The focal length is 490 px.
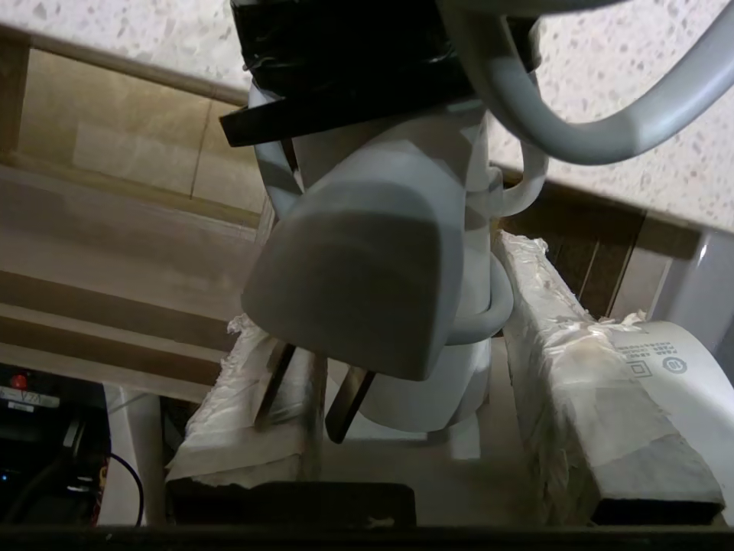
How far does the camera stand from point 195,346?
71.3cm

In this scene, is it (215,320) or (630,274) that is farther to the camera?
(215,320)

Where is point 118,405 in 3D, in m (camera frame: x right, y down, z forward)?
(-0.422, 0.220, 0.838)

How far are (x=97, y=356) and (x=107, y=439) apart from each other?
0.337 meters

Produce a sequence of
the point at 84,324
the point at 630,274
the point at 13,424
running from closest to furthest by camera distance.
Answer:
the point at 630,274
the point at 84,324
the point at 13,424

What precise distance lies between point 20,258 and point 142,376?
12.54 inches

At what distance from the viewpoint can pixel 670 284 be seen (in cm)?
50.3

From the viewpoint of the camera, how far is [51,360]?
593 millimetres

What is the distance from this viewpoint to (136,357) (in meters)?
0.651

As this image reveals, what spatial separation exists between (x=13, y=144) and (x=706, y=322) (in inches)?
36.27

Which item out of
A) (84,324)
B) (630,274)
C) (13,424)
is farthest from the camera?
(13,424)

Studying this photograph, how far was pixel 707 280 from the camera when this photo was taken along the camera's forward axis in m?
0.503

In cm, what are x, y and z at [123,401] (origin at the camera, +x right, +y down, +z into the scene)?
(-41.4, 21.3, 83.8)

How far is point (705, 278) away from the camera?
50.2 centimetres

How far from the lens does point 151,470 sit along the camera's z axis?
0.884 meters

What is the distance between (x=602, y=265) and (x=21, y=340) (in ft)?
2.295

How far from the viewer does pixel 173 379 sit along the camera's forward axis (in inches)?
24.77

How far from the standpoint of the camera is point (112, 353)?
0.648m

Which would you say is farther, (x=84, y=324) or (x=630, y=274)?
(x=84, y=324)

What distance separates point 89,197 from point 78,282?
20.2 cm

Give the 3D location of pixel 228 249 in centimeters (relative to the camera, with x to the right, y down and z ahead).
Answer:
(-21.7, -4.0, 77.2)

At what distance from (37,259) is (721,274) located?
0.903 metres

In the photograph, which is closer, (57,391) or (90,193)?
(90,193)
